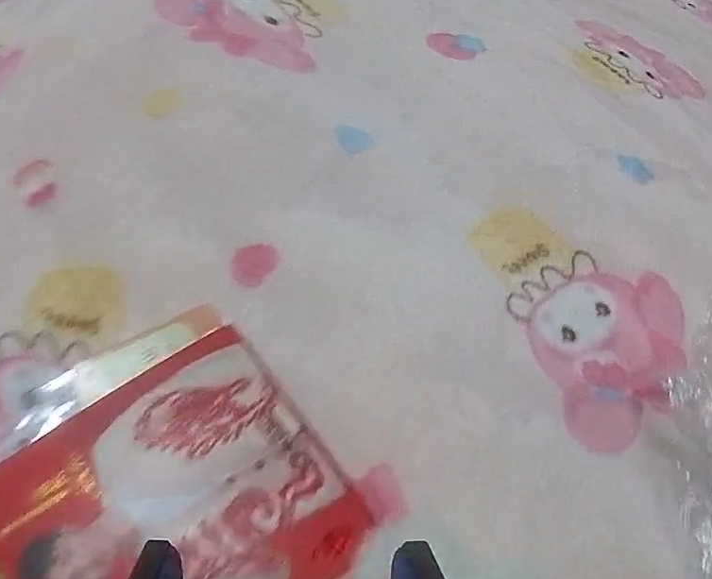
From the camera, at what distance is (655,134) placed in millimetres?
280

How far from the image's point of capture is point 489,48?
0.309 m

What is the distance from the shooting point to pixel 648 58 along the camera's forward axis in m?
0.331

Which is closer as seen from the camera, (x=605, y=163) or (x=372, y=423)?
(x=372, y=423)

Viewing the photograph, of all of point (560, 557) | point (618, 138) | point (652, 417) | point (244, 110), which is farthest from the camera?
point (618, 138)

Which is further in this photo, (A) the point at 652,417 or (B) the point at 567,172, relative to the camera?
(B) the point at 567,172

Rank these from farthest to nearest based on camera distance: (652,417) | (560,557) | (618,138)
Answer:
(618,138) → (652,417) → (560,557)

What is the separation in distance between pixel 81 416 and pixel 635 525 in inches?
7.40

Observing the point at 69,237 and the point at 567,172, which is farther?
the point at 567,172

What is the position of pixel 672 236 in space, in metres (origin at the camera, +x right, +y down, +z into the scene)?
(0.145, -0.030, 0.240)

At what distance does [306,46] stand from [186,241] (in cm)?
12.8

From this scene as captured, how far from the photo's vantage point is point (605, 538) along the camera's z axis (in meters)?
0.164

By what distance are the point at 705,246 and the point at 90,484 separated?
27.2 centimetres

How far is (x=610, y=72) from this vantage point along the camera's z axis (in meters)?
0.310

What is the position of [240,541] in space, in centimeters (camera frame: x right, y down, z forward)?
(-3.3, 7.3, 15.5)

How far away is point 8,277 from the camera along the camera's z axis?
197mm

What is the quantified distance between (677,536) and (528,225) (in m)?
0.133

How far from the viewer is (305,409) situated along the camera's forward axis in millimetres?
181

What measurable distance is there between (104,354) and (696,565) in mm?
218

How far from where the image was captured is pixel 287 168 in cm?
23.1

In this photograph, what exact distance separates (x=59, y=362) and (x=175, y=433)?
5.1 centimetres

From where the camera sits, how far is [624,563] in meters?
0.160

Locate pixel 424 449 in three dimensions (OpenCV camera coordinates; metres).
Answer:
(0.022, 0.049, 0.177)
